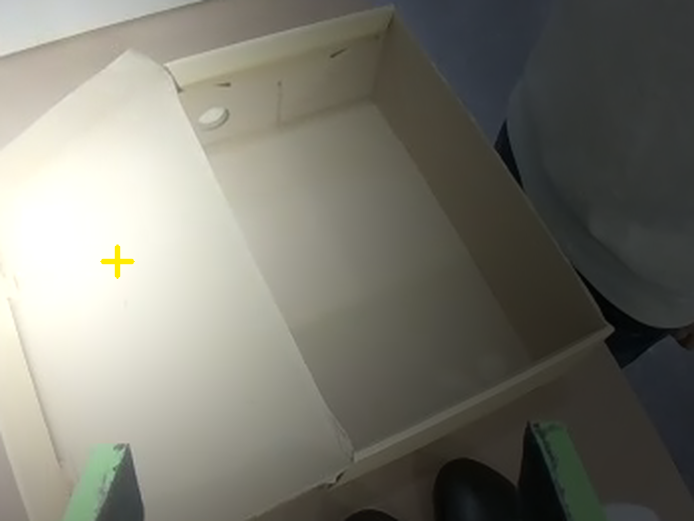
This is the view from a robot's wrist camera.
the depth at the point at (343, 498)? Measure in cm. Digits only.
52.3
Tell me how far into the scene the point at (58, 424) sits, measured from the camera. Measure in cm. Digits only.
50.3
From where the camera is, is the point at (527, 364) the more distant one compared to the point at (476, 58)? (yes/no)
No.
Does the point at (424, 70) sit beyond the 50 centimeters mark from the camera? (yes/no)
Yes.
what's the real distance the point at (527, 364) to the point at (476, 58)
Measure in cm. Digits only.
170.5
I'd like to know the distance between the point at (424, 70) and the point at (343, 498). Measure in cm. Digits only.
34.9
